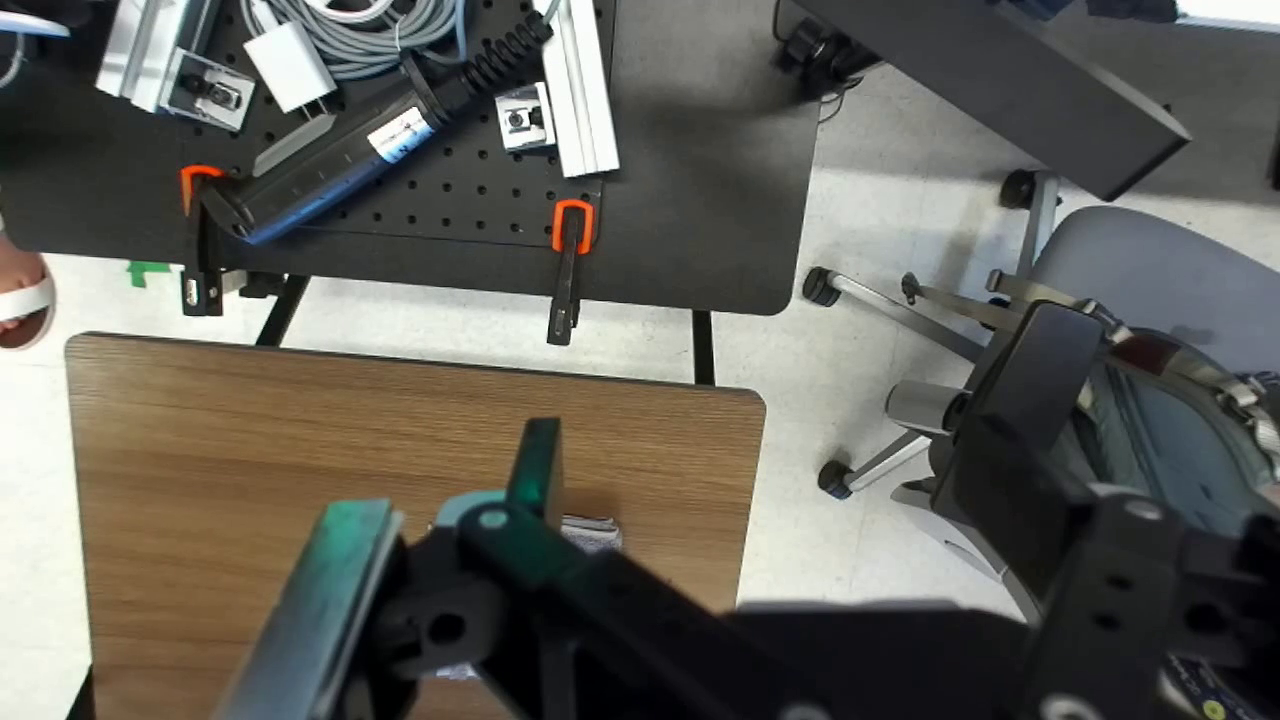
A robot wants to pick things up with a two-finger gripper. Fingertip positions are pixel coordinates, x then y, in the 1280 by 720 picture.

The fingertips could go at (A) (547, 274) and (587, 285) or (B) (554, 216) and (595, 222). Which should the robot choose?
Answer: A

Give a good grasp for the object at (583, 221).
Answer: [[547, 265], [589, 270]]

